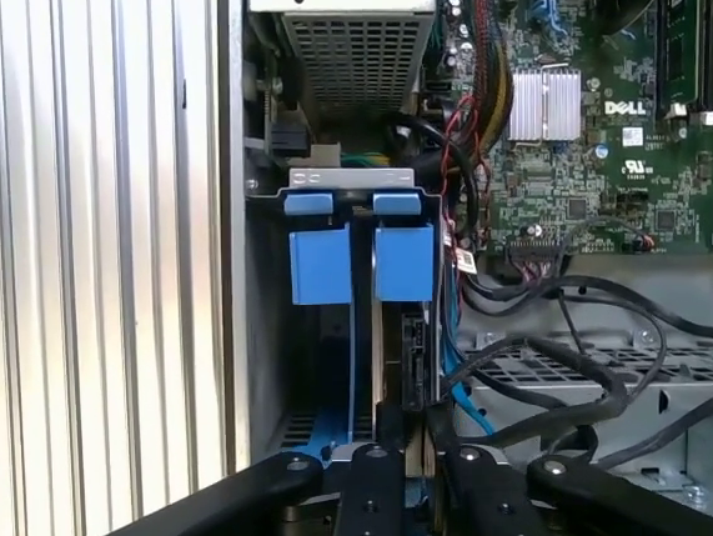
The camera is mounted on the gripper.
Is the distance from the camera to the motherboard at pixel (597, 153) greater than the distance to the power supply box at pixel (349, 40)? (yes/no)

Yes.

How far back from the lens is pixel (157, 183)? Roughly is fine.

Approximately 34 cm.

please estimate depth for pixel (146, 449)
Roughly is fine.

Approximately 34 cm.

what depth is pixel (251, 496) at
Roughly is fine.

Approximately 9 cm.

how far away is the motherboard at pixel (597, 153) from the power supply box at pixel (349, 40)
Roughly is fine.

Approximately 19 cm.

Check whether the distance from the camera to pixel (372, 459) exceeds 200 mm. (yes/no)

No.

